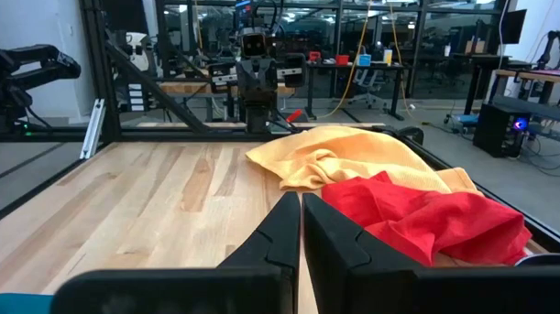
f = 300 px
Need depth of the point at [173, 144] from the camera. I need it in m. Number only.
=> 0.712
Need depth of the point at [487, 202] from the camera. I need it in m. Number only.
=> 0.344
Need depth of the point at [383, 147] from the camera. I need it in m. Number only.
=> 0.592
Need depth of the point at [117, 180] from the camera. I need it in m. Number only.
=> 0.521
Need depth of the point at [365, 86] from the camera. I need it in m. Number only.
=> 4.531
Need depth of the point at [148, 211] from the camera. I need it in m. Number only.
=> 0.433
